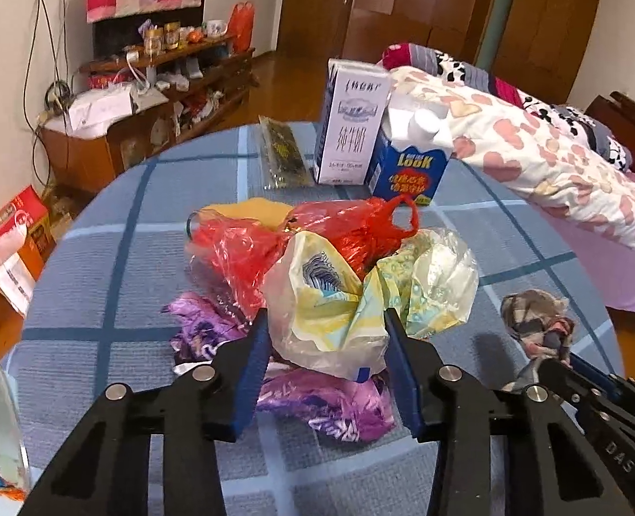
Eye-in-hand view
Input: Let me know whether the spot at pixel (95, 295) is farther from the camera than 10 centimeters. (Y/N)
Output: Y.
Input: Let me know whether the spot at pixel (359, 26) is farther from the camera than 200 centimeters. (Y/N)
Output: Y.
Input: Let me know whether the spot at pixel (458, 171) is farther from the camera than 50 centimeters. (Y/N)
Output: N.
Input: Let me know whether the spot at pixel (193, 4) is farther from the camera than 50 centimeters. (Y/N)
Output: Y.
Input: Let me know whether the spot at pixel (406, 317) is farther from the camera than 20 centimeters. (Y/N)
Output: N.
